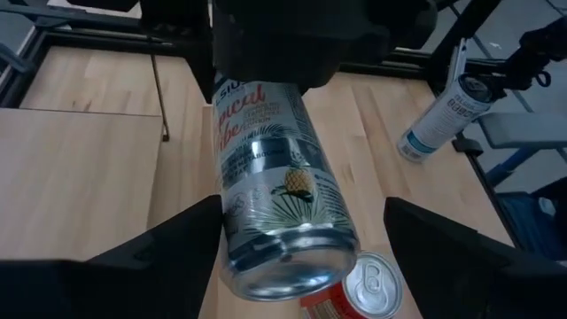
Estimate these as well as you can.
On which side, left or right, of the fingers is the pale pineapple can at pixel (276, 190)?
Easy: left.
